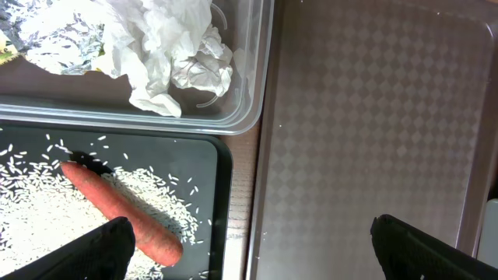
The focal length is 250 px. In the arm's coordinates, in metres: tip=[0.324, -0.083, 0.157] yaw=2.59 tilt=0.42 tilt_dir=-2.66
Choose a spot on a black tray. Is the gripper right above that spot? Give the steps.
Black tray: pixel (189, 155)
Where the gripper would land: (213, 158)
Error right in the picture ≈ -0.023 m
Error up in the picture ≈ 0.003 m
Picture right, in the arm's axes = (cos(yaw), sin(yaw)) = (cos(2.59), sin(2.59)) = (-0.852, 0.524)
Picture up, in the arm's axes = (-sin(yaw), cos(yaw)) = (-0.524, -0.852)
Move = error right · picture right + error up · picture up = -0.023 · (-0.852, 0.524) + 0.003 · (-0.524, -0.852) = (0.018, -0.015) m
Target = tip + move = (0.324, -0.083) + (0.018, -0.015) = (0.342, -0.098) m
Distance to move = √(0.018² + (-0.015)²) = 0.023 m
Lined up (within 0.02 m)? 0.023 ≥ 0.02, so no
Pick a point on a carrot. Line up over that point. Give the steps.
Carrot: pixel (158, 242)
Where the gripper would land: (213, 158)
Error right in the picture ≈ -0.052 m
Error up in the picture ≈ -0.071 m
Picture right, in the arm's axes = (cos(yaw), sin(yaw)) = (cos(2.59), sin(2.59)) = (-0.852, 0.524)
Picture up, in the arm's axes = (-sin(yaw), cos(yaw)) = (-0.524, -0.852)
Move = error right · picture right + error up · picture up = -0.052 · (-0.852, 0.524) + (-0.071) · (-0.524, -0.852) = (0.082, 0.033) m
Target = tip + move = (0.324, -0.083) + (0.082, 0.033) = (0.406, -0.050) m
Distance to move = √(0.082² + 0.033²) = 0.088 m
Lined up before the move (within 0.02 m)? 0.088 ≥ 0.02, so no
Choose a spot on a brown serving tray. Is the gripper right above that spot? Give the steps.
Brown serving tray: pixel (381, 113)
Where the gripper would land: (213, 158)
Error right in the picture ≈ 0.190 m
Error up in the picture ≈ 0.048 m
Picture right, in the arm's axes = (cos(yaw), sin(yaw)) = (cos(2.59), sin(2.59)) = (-0.852, 0.524)
Picture up, in the arm's axes = (-sin(yaw), cos(yaw)) = (-0.524, -0.852)
Move = error right · picture right + error up · picture up = 0.190 · (-0.852, 0.524) + 0.048 · (-0.524, -0.852) = (-0.187, 0.059) m
Target = tip + move = (0.324, -0.083) + (-0.187, 0.059) = (0.137, -0.024) m
Distance to move = √((-0.187)² + 0.059²) = 0.196 m
Lined up (within 0.02 m)? 0.196 ≥ 0.02, so no
